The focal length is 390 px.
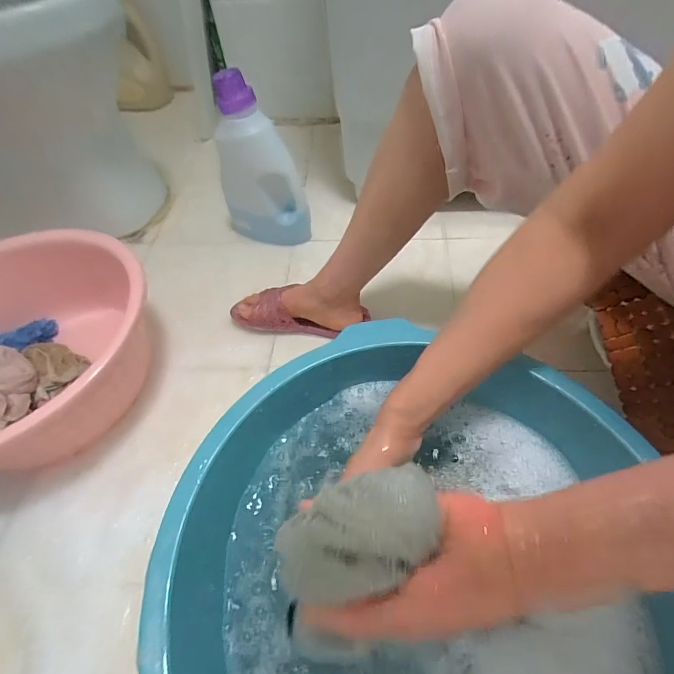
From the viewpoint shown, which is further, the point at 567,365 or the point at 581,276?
the point at 567,365

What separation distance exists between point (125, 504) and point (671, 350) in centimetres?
65.0

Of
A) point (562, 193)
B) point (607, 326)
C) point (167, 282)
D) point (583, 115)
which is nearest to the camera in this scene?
point (562, 193)

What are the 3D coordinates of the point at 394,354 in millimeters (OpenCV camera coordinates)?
(58, 18, 400)

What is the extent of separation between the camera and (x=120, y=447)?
535mm

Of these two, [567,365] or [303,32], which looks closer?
[567,365]

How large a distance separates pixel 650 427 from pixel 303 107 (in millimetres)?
1389

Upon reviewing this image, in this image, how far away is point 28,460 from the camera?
484mm

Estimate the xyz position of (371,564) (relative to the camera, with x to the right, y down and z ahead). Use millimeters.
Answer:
(17, 112, 194)

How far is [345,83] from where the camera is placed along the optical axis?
0.728m

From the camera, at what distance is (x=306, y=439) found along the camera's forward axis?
1.366 feet

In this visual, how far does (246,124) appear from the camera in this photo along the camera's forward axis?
2.023ft

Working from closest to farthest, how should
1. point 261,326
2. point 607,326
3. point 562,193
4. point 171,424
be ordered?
1. point 562,193
2. point 607,326
3. point 171,424
4. point 261,326

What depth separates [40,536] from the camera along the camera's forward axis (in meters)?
0.468

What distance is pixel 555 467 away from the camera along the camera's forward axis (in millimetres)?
371

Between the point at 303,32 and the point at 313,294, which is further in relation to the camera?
the point at 303,32

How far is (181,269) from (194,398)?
0.313 m

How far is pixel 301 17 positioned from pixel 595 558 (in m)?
1.126

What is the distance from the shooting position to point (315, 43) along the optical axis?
1.029m

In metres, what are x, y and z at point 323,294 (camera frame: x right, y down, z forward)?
(-0.019, -0.063, 0.584)

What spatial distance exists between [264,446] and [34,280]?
501 mm

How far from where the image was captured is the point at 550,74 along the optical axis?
328 mm

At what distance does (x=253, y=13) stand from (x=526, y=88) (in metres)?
0.890
